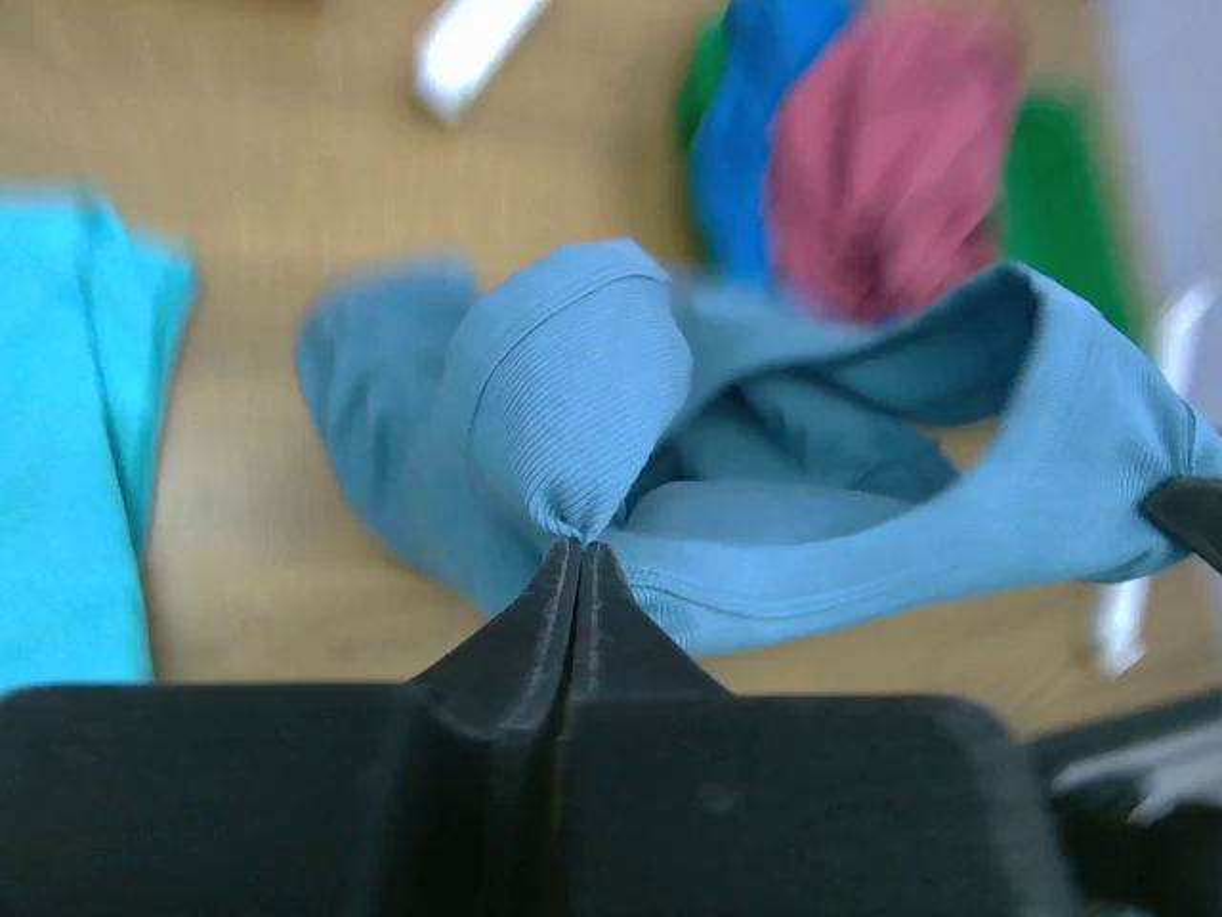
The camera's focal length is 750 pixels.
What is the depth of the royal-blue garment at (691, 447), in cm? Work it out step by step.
Real size: about 33.6 cm
Edges: (317, 424), (1165, 478)
Size in the image = sqrt((1165 - 317)^2 + (478 - 424)^2) = 850 px
Depth = focal length * real size / size in the image = 750 * 33.6 / 850 = 29.6 cm
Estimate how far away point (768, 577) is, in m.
0.18
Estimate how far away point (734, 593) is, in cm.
17.2
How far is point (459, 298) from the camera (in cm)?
39.5
